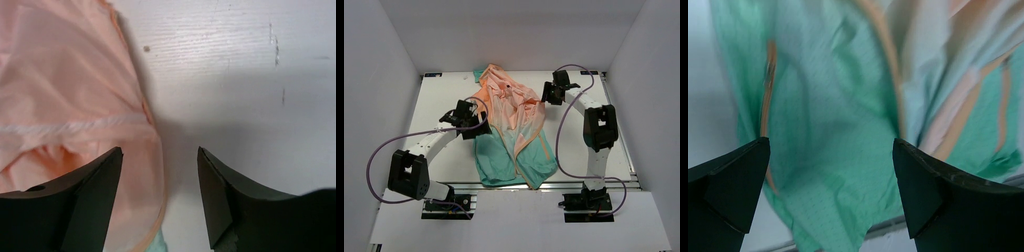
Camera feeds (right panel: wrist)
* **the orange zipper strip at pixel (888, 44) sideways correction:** 53 millimetres right
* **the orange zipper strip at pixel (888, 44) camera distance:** 218 millimetres
